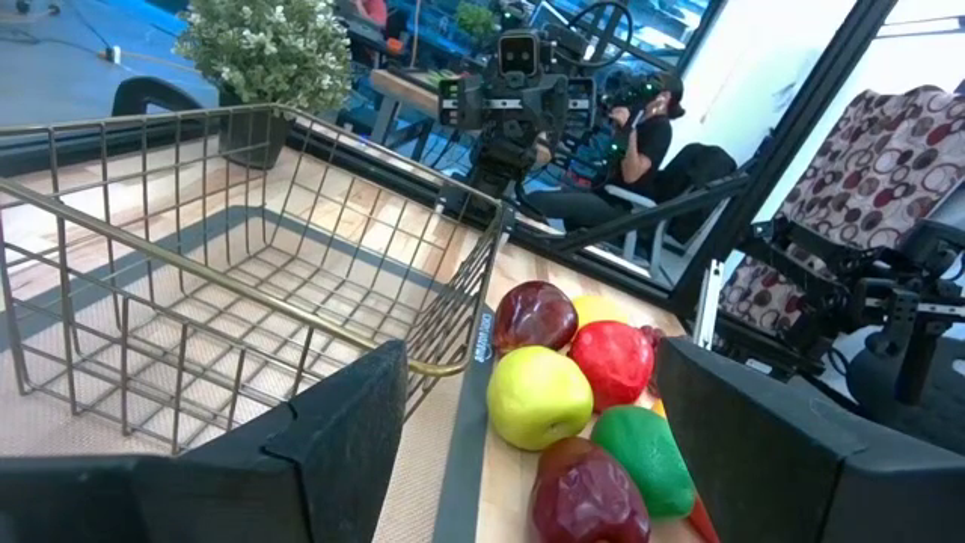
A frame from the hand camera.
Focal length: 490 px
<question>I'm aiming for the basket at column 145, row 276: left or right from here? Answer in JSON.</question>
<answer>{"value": "left"}</answer>
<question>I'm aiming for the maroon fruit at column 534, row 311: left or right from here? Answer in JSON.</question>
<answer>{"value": "right"}</answer>
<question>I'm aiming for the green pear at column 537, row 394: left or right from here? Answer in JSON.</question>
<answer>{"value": "right"}</answer>
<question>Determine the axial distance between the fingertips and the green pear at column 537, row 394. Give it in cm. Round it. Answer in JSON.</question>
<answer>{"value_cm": 18}</answer>
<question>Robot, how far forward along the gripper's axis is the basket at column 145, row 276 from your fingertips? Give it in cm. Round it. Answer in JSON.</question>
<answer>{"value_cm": 22}</answer>
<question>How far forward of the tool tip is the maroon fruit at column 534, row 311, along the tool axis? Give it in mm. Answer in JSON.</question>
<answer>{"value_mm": 298}</answer>
